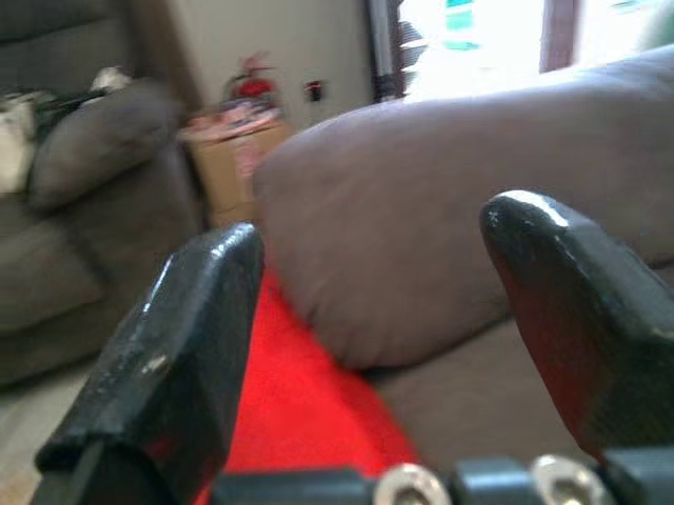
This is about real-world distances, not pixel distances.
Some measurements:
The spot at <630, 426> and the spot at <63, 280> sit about thirty-eight inches from each other.
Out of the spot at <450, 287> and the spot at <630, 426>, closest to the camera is the spot at <630, 426>.
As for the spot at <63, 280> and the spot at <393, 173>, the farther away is the spot at <63, 280>.
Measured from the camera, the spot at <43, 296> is thirty-three inches away.
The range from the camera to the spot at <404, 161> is fifteen inches.
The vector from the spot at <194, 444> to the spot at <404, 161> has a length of thirteen inches.
